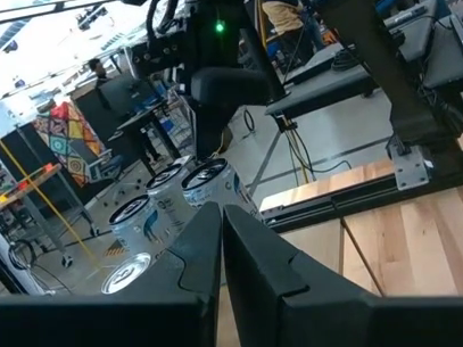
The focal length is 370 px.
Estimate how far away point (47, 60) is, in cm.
492.9
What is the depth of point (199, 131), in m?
0.378
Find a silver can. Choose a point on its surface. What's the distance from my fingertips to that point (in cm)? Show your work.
Where the fingertips would meet: at (221, 219), depth ≈ 11.0 cm
Silver can: at (137, 221), depth ≈ 38.2 cm
Ahead = object depth − fingertip depth = 38.2 − 11.0 = 27.2 cm
Right of the fingertips ≈ -6.2 cm
Down from the fingertips ≈ 5.0 cm
Straight-line distance = √(ahead² + right² + down²) = √(27.2² + (-6.2)² + 5.0²) = 28.3 cm
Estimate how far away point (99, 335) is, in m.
0.035
